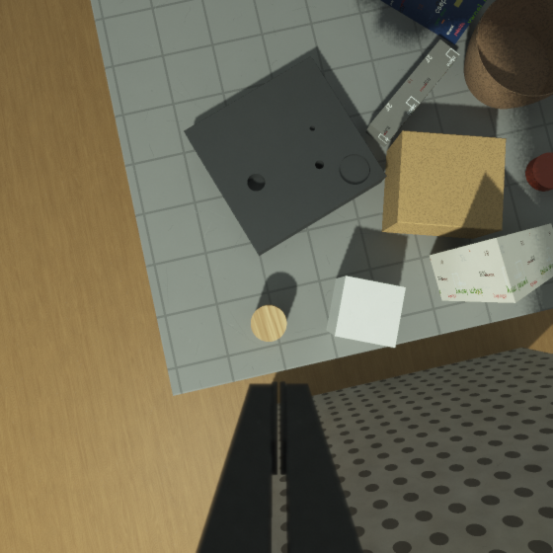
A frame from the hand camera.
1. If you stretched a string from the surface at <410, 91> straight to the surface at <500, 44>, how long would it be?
4.5 in
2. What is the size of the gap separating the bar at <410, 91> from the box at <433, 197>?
0.2 in
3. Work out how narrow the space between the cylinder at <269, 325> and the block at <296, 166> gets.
2.0 in
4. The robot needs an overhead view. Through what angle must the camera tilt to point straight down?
3°
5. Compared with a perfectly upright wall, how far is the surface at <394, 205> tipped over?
1°
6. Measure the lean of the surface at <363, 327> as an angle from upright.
90°
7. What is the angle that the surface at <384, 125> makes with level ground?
0°
